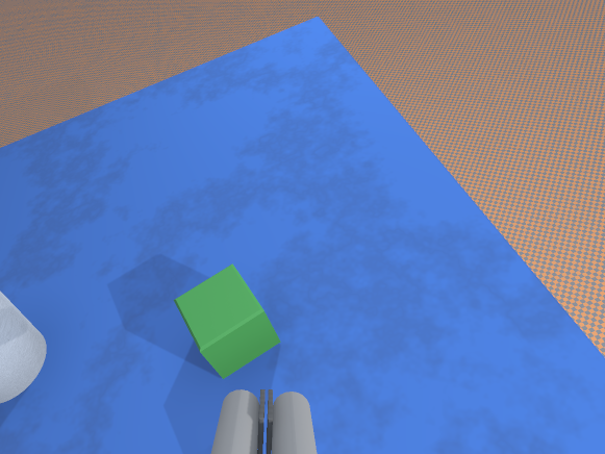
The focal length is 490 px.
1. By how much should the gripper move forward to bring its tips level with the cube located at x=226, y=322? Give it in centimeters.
12.3 centimeters
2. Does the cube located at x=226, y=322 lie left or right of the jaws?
left
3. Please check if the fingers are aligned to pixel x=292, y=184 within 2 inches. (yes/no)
no
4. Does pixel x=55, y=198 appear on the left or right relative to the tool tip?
left
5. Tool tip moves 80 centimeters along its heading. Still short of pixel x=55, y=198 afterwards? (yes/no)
no
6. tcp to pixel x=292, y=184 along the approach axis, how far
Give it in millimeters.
245 millimeters
